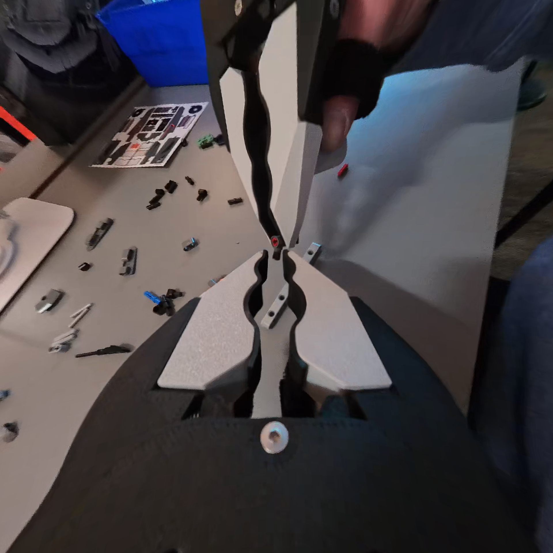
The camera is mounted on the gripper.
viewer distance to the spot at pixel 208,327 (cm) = 8.1
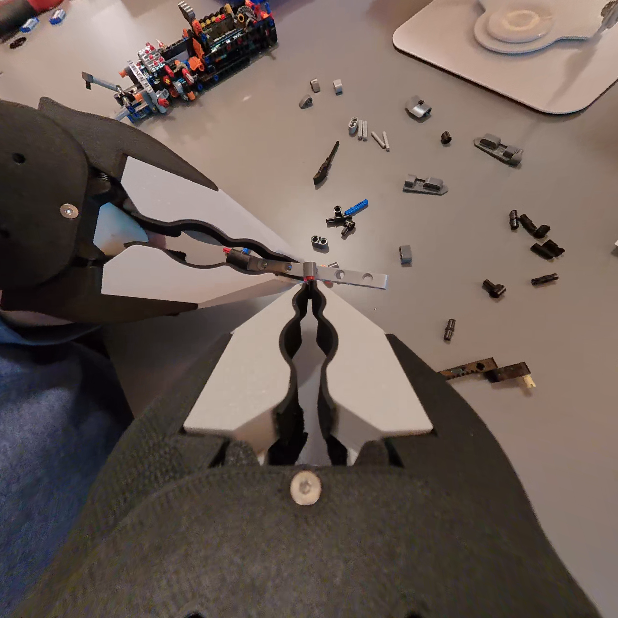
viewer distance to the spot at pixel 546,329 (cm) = 18.5
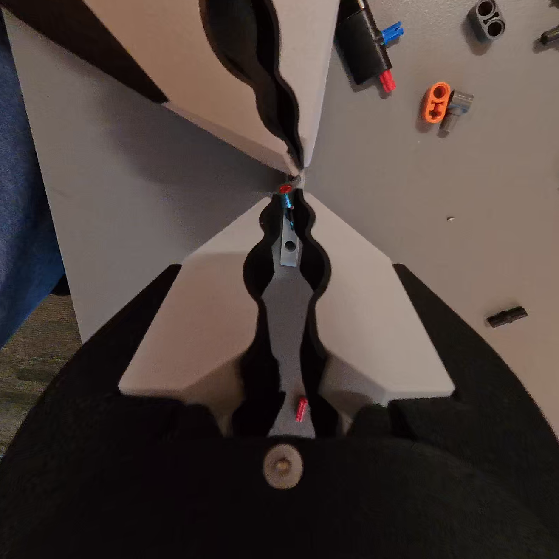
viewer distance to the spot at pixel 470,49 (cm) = 12.2
